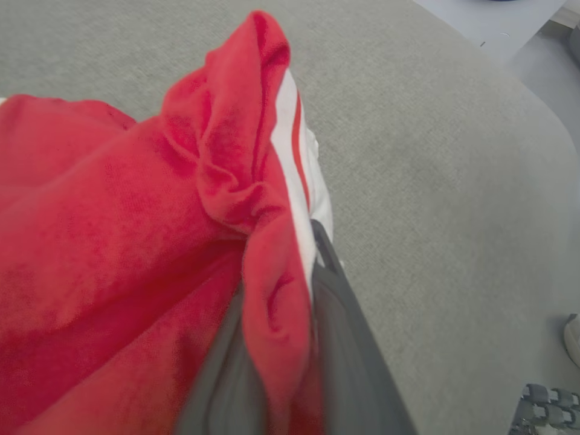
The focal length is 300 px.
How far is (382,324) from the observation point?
0.512 feet

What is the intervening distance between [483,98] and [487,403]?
27.0 centimetres

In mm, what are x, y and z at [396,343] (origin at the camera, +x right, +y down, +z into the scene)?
(56, 67, 155)

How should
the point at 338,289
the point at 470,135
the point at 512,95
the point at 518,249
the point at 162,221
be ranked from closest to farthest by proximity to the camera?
1. the point at 338,289
2. the point at 162,221
3. the point at 518,249
4. the point at 470,135
5. the point at 512,95

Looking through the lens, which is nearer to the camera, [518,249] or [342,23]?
[518,249]

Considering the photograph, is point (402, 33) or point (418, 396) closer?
point (418, 396)

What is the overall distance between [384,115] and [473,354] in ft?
0.573

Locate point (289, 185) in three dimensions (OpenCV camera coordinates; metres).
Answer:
(0.000, -0.010, 0.093)

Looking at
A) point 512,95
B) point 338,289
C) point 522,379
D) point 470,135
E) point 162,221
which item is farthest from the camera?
point 512,95

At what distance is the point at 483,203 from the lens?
0.717ft

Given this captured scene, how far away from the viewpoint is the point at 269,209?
0.088 meters

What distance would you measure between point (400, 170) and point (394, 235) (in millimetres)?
53

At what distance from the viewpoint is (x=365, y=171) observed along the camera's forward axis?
0.639 feet

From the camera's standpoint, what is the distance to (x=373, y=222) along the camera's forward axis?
0.590 ft

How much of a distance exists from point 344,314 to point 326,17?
0.304m

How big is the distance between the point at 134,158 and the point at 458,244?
195 millimetres

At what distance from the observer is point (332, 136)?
19.9 cm

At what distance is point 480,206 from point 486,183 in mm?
26

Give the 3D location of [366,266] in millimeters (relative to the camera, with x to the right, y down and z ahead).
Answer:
(43, 28, 167)

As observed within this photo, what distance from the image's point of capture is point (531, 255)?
211 mm

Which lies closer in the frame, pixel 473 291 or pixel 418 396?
pixel 418 396

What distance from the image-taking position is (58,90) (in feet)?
0.554

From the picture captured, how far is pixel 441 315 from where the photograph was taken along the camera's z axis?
170mm
